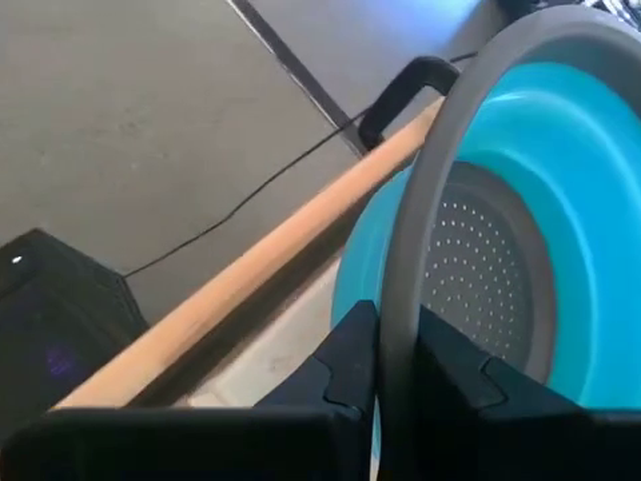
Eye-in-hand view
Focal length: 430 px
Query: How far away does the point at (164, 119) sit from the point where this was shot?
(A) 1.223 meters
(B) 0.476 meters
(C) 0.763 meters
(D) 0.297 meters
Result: A
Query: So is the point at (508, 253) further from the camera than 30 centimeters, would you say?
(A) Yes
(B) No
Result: B
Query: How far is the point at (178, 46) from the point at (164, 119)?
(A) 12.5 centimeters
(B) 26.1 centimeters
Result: B
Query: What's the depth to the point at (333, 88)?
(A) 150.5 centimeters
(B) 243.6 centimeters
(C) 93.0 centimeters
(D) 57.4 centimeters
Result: A
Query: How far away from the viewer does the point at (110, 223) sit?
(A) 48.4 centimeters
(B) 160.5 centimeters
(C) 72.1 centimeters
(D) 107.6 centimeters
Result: D
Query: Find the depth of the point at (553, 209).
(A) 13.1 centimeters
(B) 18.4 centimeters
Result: B
